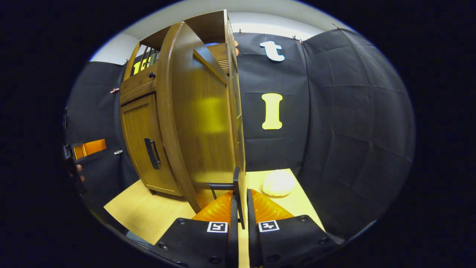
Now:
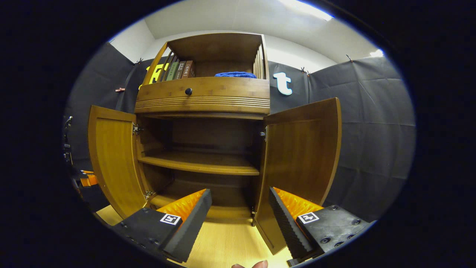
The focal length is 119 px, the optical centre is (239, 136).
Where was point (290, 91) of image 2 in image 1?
[282, 57]
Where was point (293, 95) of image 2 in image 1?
[286, 61]
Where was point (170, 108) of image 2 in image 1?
[142, 93]
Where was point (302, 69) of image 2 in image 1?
[294, 37]
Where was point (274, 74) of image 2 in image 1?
[261, 43]
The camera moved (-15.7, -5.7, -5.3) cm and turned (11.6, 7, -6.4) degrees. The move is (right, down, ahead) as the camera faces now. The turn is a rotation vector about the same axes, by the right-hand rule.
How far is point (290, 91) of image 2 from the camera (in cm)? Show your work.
In image 1: (282, 57)
Lens distortion: too large to triangulate
Depth by eye ~ 101.7 cm
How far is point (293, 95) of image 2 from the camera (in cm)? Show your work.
In image 1: (286, 61)
Lens distortion: too large to triangulate
Depth by eye ~ 103.8 cm
